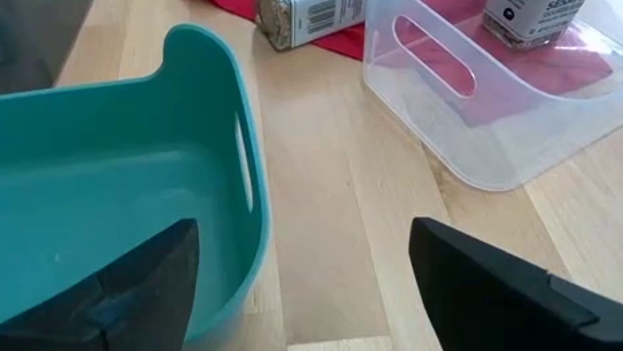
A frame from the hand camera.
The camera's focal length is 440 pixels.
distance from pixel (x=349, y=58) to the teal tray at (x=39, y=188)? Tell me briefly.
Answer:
Just about 8.5 inches.
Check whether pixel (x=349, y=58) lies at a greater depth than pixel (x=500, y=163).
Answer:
yep
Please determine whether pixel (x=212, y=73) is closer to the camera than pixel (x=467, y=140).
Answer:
yep
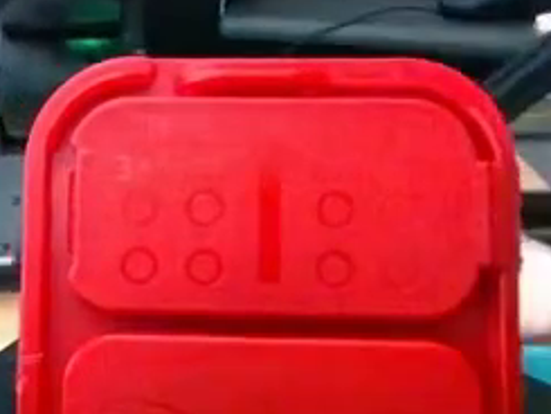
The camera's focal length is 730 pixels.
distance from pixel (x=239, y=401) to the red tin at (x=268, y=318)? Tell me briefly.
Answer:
Just about 0.3 inches.
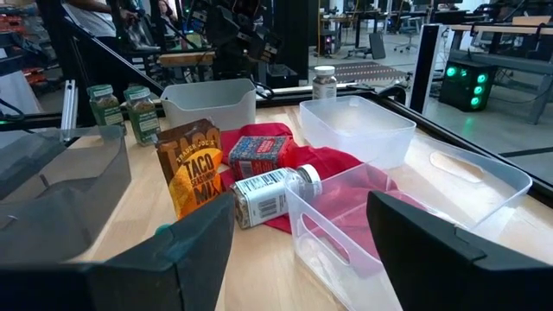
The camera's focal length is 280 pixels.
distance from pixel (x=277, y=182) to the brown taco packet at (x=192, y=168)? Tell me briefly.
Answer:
Just about 3.9 inches.
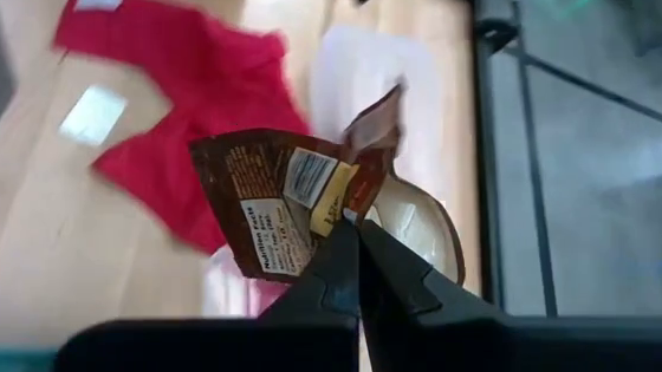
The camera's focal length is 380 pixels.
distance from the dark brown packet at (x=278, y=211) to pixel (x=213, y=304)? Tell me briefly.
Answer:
Just about 8.4 inches.
